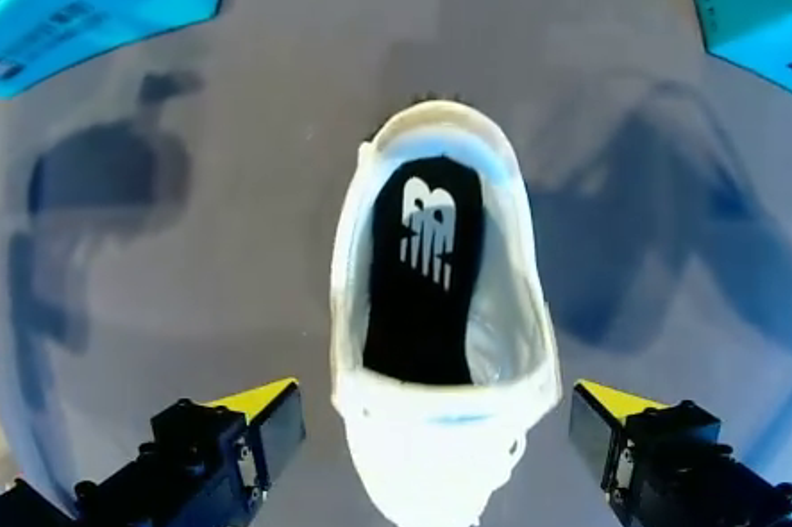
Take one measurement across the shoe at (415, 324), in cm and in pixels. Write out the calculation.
True span ≈ 9.1 cm
Endpoints: (332, 341), (544, 300)
Apparent span = √((544 - 332)² + (341 - 300)²) = 216 px
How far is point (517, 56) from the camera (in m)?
0.231
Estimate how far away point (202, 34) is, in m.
0.213
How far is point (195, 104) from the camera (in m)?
0.220
